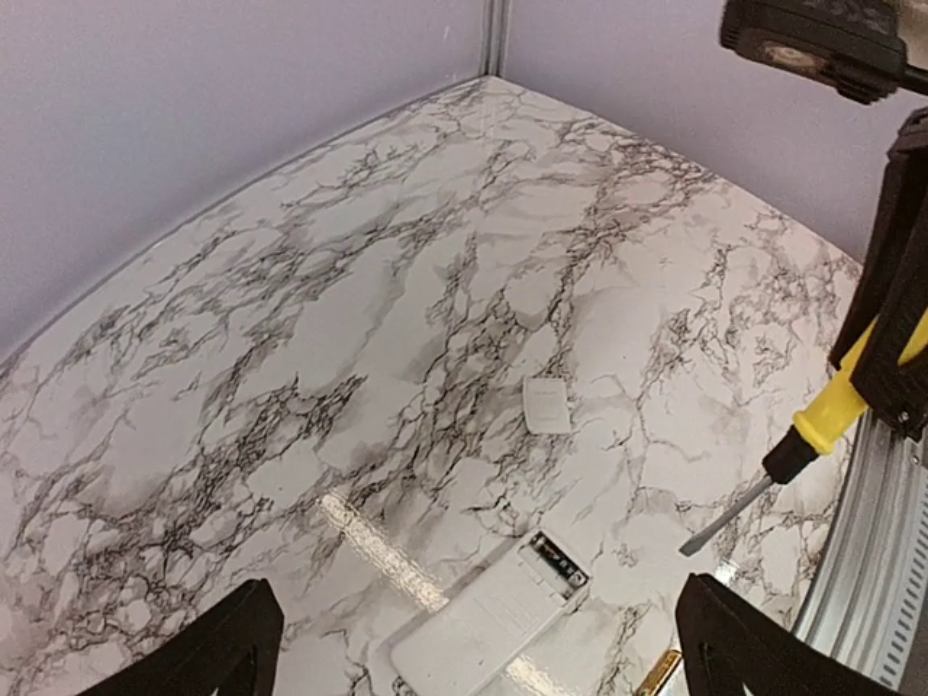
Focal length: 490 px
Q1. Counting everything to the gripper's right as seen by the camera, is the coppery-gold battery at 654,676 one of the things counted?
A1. yes

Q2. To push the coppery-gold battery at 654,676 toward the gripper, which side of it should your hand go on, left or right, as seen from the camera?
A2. right

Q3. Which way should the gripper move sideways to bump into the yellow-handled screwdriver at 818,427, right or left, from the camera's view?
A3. right

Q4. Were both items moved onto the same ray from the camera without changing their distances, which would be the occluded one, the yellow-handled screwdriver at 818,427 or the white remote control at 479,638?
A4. the white remote control

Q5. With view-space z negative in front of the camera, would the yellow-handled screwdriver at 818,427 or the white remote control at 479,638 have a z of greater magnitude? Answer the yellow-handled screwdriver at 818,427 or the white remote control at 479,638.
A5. the white remote control

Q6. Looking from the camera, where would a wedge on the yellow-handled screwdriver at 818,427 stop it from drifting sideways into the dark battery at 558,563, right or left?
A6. left

